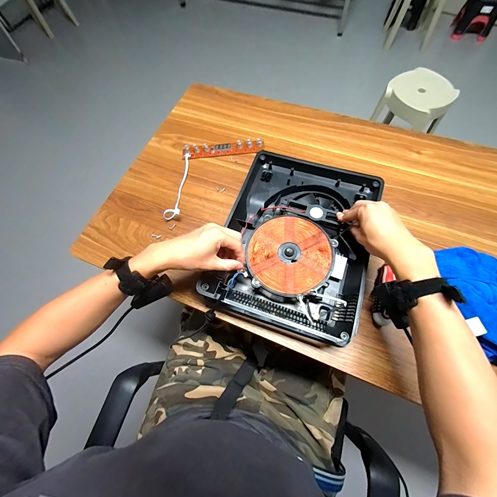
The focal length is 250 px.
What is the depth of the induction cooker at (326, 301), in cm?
49.9
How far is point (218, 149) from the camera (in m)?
0.64
